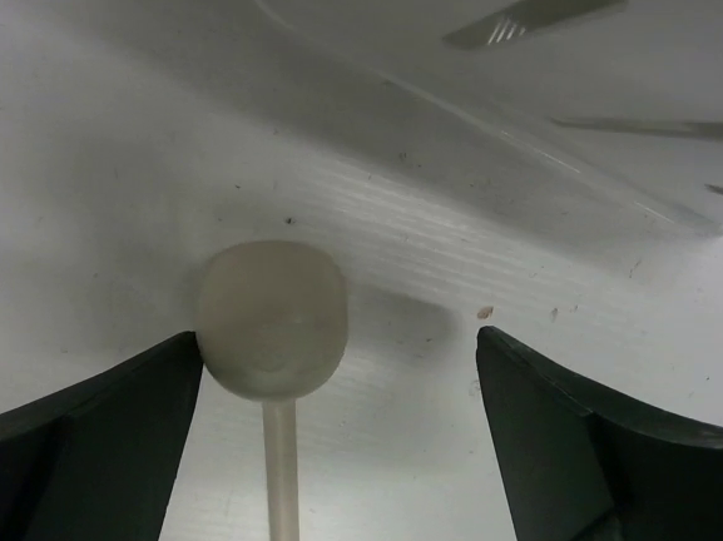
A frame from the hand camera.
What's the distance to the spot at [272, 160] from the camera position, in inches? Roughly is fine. Approx. 6 in
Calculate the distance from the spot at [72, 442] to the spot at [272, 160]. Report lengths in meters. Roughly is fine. Approx. 0.09 m
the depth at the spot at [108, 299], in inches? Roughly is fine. Approx. 6 in
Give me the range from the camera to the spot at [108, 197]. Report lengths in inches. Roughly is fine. Approx. 5 in
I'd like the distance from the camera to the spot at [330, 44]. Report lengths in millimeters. Approx. 131 mm
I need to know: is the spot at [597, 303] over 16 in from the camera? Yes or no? No
